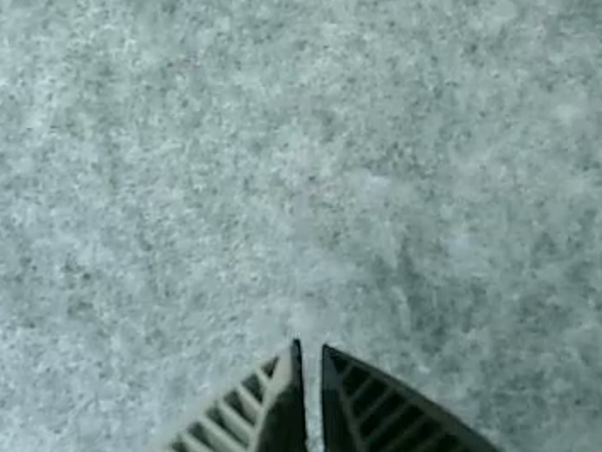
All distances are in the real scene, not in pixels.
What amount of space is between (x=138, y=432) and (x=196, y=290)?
0.109 ft

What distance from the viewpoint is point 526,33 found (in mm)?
156

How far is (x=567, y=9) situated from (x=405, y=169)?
4.6 cm

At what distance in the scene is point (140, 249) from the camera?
0.176m

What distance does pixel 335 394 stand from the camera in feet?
0.385

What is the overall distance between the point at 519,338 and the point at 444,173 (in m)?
0.037

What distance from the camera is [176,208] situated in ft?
0.574

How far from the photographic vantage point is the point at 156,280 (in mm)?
174

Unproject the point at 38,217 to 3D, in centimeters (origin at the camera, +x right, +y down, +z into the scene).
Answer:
(-6.0, -0.2, 18.5)

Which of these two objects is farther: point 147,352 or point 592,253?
point 147,352

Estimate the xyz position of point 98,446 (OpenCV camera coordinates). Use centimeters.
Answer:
(-4.4, 4.8, 17.2)

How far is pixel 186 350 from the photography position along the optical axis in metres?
0.169

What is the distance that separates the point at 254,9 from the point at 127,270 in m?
0.064

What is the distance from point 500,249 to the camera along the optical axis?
0.496ft

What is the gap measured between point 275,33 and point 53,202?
2.50 inches

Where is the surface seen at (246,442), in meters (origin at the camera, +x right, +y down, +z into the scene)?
(-0.007, 0.030, 0.105)

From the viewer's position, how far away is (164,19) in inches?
7.20

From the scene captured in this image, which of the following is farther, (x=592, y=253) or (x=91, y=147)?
(x=91, y=147)

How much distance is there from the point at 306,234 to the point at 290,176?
13mm

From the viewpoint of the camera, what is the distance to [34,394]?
0.587 feet

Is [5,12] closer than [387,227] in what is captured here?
No
